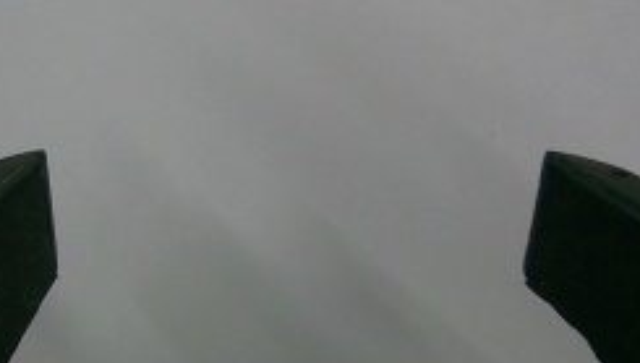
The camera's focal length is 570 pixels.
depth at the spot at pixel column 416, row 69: 17 cm.
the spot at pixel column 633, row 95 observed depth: 18 cm.
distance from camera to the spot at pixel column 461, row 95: 17 cm.
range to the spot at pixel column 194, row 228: 13 cm.
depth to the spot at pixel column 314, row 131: 15 cm.
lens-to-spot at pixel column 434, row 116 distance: 16 cm.
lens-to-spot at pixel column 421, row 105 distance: 16 cm.
